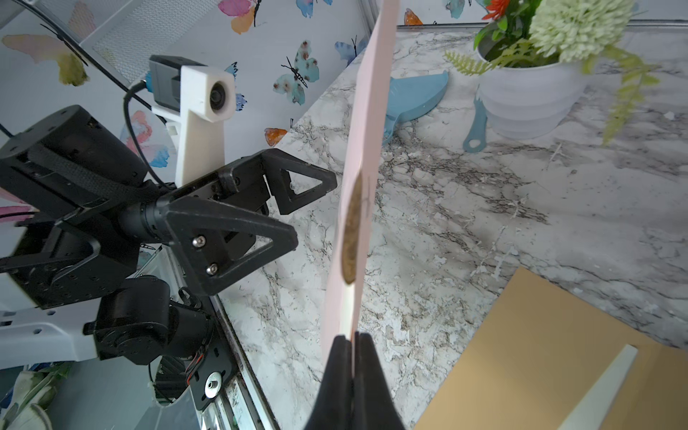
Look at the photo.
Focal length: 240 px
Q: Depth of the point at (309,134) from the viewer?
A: Roughly 55.9 cm from the viewpoint.
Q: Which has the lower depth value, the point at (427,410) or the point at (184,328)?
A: Closer: the point at (427,410)
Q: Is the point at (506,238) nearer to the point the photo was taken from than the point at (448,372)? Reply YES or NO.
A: NO
